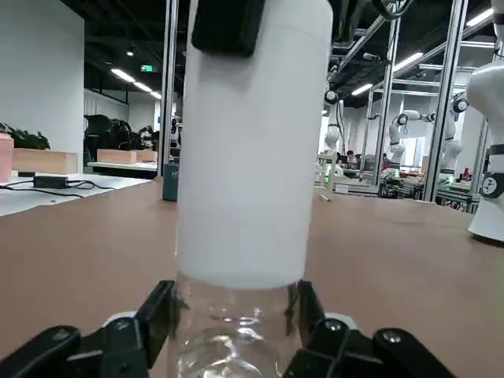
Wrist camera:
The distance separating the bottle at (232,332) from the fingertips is 2.8 cm.
